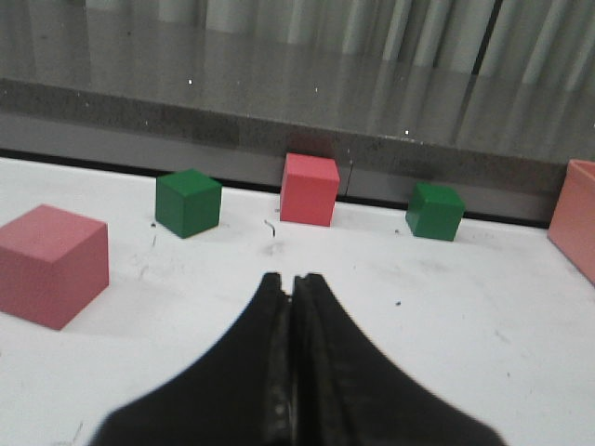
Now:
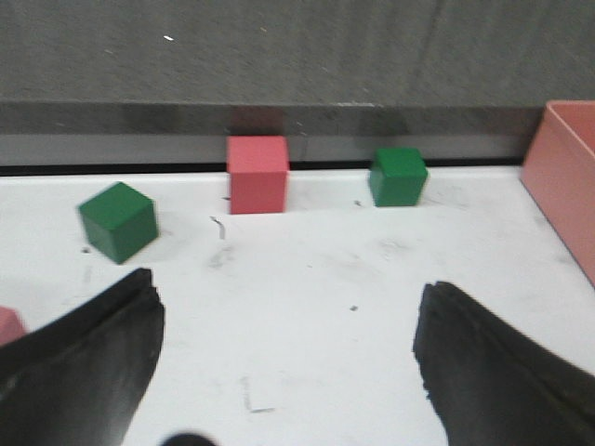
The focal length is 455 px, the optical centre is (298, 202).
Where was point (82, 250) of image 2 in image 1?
[150, 224]
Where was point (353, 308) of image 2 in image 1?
[398, 304]
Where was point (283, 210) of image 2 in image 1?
[329, 224]
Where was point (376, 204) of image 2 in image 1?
[414, 235]
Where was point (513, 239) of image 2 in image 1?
[546, 277]
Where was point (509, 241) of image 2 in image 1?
[543, 278]
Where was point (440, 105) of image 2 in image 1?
[476, 153]
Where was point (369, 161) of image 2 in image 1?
[406, 203]
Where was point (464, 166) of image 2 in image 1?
[493, 222]
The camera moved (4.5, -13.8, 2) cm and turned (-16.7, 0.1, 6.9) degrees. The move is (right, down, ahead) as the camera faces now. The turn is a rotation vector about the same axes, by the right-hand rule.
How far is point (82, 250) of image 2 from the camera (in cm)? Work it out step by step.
In image 1: (150, 224)
Lens distortion: small
Without the rotation = (150, 224) rotated by (16.7, -0.1, -6.9) degrees = (141, 108)
Disparity in y = 108 - 250 = -142 px
Pixels from centre = 108 - 202 = -94 px
Depth = (focal length * move down - pixels from centre * move ahead) / disparity = (455 * (-13.8) - (-94) * 2) / (-142) = (-6279 - (-188)) / (-142) = -6091 / (-142) = 42.9 cm
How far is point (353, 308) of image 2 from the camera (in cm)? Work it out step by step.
In image 1: (398, 304)
Lens distortion: small
Without the rotation = (398, 304) rotated by (16.7, -0.1, -6.9) degrees = (399, 158)
Disparity in y = 158 - 308 = -150 px
Pixels from centre = 158 - 202 = -44 px
Depth = (focal length * move down - pixels from centre * move ahead) / disparity = (455 * (-13.8) - (-44) * 2) / (-150) = (-6279 - (-88)) / (-150) = -6191 / (-150) = 41.3 cm
